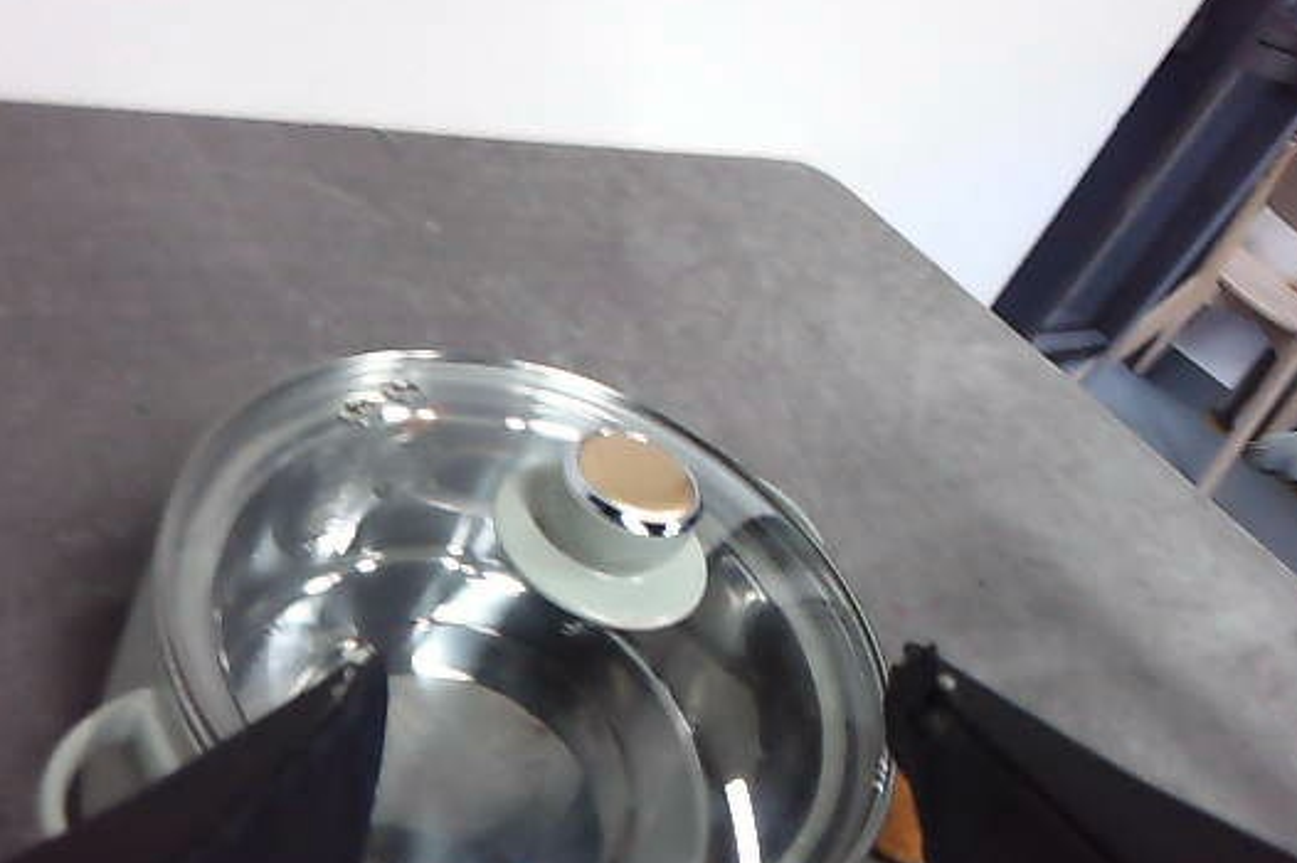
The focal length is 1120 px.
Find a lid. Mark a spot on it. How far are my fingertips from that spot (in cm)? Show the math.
Where the fingertips would meet: at (641, 686), depth ≈ 13.3 cm
Lid: at (637, 743), depth ≈ 45.7 cm
Ahead = object depth - fingertip depth = 45.7 - 13.3 = 32.4 cm
Right of the fingertips ≈ -0.2 cm
Down from the fingertips ≈ 8.9 cm
Total distance = √(ahead² + right² + down²) = √(32.4² + (-0.2)² + 8.9²) = 33.6 cm
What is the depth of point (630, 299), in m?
0.817
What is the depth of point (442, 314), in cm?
70.4
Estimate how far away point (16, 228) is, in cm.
61.1
